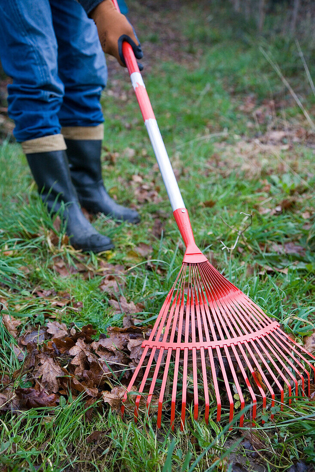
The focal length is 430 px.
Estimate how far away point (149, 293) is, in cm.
115.6
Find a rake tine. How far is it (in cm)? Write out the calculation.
Position in the image: (185, 355)
Opposite edges: (182, 429), (189, 267)
Size in pixels = √((189 - 182)² + (429 - 267)²) = 162 px
Real size ≈ 34.0 cm
Depth = focal length · real size / size in pixels = 430 · 34.0 / 162 = 90.2 cm
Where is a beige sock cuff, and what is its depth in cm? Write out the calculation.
Position in the image: (44, 144)
Opposite edges: (22, 147), (64, 141)
Size in pixels = √((64 - 22)² + (147 - 141)²) = 42 px
Real size ≈ 13.2 cm
Depth = focal length · real size / size in pixels = 430 · 13.2 / 42 = 135.1 cm
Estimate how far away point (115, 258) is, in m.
1.357
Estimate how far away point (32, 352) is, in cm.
99.4
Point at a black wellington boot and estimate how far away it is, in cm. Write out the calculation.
Position in the image: (65, 193)
Opposite edges: (38, 152), (95, 251)
Size in pixels = √((95 - 38)² + (251 - 152)²) = 114 px
Real size ≈ 37.2 cm
Depth = focal length · real size / size in pixels = 430 · 37.2 / 114 = 140.3 cm
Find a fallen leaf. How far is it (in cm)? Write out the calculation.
Position in the image: (35, 397)
Opposite edges: (16, 394), (55, 400)
Size in pixels = √((55 - 16)² + (400 - 394)²) = 39 px
Real size ≈ 8.5 cm
Depth = focal length · real size / size in pixels = 430 · 8.5 / 39 = 93.7 cm
